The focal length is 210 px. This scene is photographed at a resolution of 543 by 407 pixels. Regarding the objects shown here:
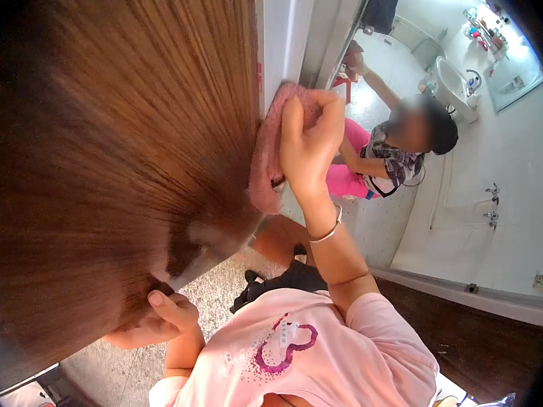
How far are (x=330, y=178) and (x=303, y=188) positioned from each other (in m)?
1.101

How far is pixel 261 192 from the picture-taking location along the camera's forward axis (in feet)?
0.951

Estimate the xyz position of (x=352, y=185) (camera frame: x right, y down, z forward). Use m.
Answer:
(0.509, -0.118, 1.246)

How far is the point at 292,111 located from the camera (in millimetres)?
196

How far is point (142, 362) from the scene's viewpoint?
4.105 feet

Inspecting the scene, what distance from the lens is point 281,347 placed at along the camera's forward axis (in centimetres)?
22.1

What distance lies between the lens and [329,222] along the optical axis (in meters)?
0.270

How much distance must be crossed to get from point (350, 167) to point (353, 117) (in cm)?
77.3

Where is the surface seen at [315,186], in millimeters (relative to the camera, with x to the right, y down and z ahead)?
(51, -20, 240)

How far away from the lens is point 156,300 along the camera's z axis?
0.514 feet

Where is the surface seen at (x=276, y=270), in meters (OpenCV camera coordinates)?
(0.040, 0.477, 1.444)

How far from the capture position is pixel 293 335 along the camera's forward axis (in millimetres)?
232

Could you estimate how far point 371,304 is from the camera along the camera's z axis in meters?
0.237

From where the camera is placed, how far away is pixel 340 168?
1.201m

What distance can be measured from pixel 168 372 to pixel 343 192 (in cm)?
131.2
